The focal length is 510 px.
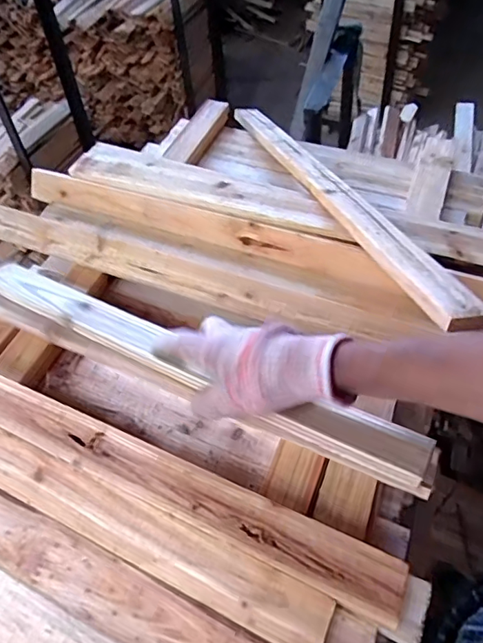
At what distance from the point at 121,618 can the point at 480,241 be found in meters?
0.47

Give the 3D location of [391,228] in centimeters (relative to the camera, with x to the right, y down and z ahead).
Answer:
(15.1, -9.5, 51.7)

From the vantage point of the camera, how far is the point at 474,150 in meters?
1.27

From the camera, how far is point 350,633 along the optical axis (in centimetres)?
38.1

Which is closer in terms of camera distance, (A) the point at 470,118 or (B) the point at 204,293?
(B) the point at 204,293

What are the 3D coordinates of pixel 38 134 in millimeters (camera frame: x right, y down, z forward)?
(-828, -765, 1992)

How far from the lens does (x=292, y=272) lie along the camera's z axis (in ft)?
1.91

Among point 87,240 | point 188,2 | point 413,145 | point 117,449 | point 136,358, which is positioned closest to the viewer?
point 117,449

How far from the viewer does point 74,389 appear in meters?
0.55

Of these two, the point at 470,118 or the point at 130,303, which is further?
the point at 470,118

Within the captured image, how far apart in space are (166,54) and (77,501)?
7.721 ft

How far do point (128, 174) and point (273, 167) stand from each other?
22.2 centimetres

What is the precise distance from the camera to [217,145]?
0.78 metres

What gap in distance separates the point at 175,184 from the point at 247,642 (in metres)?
0.47

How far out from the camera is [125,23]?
2.19m

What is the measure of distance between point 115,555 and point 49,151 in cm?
204.2

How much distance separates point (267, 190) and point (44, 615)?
473 mm

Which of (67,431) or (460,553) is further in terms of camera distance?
(460,553)

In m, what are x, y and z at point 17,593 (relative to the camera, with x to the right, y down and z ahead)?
(-0.162, 0.194, 0.388)

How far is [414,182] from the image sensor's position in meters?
0.68

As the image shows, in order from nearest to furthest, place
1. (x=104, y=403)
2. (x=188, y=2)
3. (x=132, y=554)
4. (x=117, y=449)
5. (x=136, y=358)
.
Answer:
1. (x=132, y=554)
2. (x=117, y=449)
3. (x=136, y=358)
4. (x=104, y=403)
5. (x=188, y=2)

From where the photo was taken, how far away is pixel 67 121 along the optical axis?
208.5cm

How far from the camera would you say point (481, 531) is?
1.30 m
